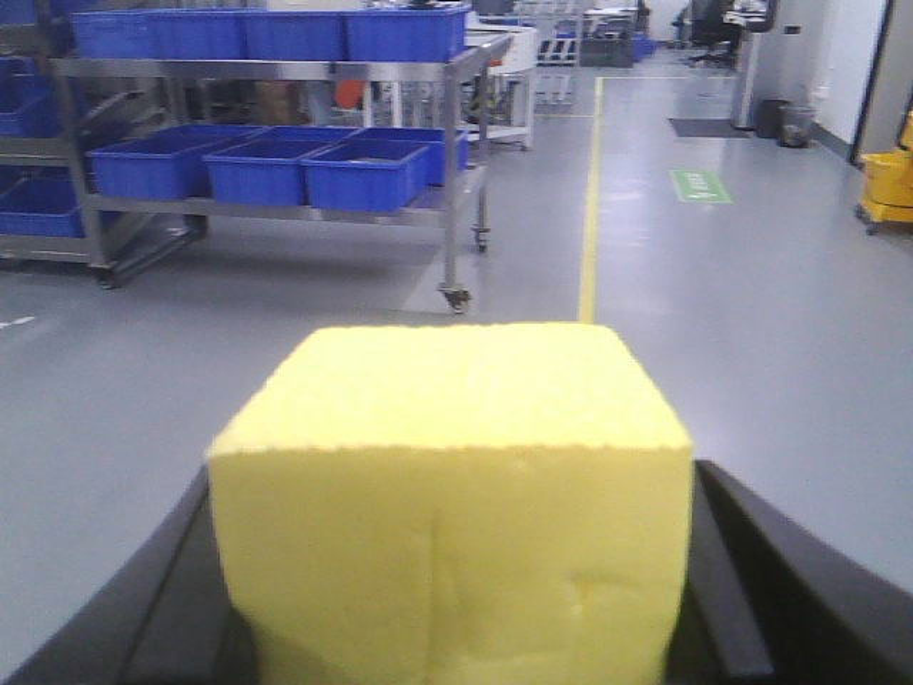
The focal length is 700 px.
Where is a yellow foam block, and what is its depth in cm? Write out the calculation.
Pixel: (455, 471)
Edge pixels: (211, 503), (691, 503)
Size in pixels = 691 - 211 = 480 px
Actual size: about 5.4 cm
Distance = focal length * actual size / size in pixels = 700 * 5.4 / 480 = 7.9 cm
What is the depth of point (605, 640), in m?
0.083
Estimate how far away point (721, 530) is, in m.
0.098
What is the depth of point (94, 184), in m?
2.679
